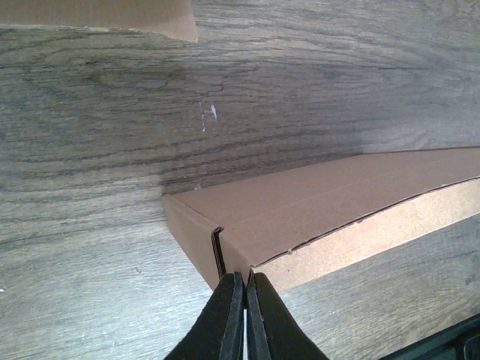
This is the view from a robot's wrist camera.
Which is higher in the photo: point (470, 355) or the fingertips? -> The fingertips
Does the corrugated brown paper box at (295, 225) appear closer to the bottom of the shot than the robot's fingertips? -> No
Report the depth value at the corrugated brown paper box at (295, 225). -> 12 centimeters
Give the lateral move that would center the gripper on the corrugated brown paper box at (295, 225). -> Right by 2 centimeters
